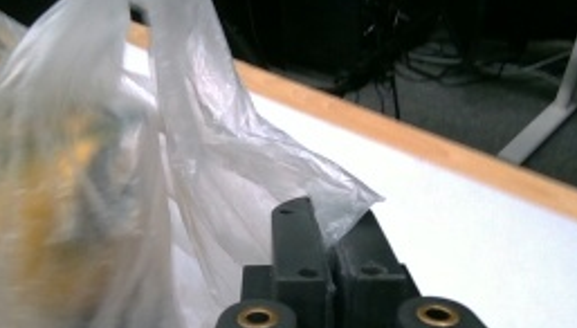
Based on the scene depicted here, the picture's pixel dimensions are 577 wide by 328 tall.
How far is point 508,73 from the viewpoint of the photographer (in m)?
1.82

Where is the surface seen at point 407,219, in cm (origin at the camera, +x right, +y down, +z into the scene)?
(8.6, 4.0, 35.3)

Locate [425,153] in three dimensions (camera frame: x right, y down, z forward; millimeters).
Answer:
(118, -8, 426)

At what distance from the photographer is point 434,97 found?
1.76 m

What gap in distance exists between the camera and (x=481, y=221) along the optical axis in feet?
1.14

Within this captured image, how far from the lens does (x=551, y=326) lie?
0.907 feet

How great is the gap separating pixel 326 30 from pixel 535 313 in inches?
61.05

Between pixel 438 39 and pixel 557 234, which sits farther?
pixel 438 39

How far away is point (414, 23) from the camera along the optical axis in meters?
1.97

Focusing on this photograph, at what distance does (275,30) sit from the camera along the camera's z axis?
69.62 inches

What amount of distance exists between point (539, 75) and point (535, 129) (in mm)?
361

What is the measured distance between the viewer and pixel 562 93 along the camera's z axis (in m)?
1.58

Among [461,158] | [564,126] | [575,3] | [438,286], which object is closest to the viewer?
[438,286]

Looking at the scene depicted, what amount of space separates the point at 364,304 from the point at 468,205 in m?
0.31

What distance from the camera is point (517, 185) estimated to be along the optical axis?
0.38 metres

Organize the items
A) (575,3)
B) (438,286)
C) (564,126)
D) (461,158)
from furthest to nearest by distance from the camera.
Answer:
(575,3) > (564,126) > (461,158) > (438,286)

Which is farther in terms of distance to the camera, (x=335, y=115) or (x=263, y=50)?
(x=263, y=50)

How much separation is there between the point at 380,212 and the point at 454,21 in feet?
5.46

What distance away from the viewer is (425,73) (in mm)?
1883

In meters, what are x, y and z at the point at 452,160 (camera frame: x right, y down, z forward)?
(0.139, -0.002, 0.418)

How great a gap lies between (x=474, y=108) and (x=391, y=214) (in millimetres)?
1452

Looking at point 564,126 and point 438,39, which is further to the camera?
point 438,39

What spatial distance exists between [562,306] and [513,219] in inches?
2.97
